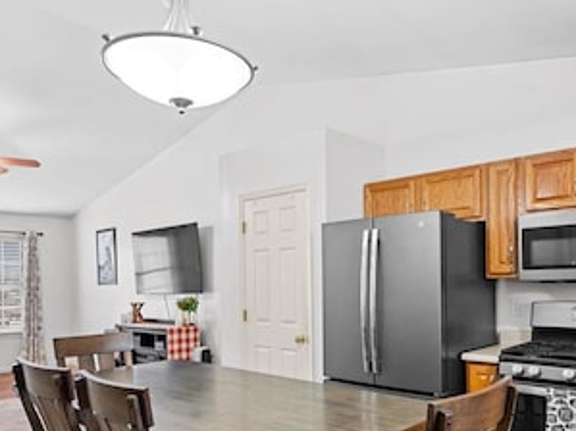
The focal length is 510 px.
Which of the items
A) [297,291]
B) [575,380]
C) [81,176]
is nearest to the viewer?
[575,380]

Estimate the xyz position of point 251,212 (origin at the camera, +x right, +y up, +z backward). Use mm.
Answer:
(-289, -2, -4407)

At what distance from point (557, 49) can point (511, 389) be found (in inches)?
97.9

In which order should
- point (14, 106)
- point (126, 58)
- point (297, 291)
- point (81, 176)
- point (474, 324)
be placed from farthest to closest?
1. point (81, 176)
2. point (14, 106)
3. point (297, 291)
4. point (474, 324)
5. point (126, 58)

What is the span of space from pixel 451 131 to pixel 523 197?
2.87ft

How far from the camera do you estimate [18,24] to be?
3.93 metres

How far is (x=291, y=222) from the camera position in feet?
13.2

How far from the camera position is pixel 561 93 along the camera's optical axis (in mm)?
3255

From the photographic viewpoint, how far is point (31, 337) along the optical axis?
797cm

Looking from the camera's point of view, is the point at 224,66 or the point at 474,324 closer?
the point at 224,66

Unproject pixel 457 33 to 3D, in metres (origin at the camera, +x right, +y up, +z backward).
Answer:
(0.99, 1.03, -3.03)

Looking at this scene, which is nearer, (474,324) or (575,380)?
(575,380)

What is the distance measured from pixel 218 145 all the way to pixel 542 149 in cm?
335

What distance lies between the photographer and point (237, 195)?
4.51 m

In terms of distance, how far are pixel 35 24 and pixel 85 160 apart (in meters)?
2.76

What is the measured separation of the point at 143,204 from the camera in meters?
6.84

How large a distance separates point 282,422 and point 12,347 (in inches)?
296

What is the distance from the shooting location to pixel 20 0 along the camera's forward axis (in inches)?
144

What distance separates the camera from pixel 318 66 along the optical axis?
13.3 ft

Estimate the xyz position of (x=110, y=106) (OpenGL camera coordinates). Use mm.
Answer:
(-1691, 1011, -5310)

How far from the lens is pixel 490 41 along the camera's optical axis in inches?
121

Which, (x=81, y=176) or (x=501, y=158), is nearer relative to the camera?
(x=501, y=158)

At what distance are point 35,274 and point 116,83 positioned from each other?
452 cm
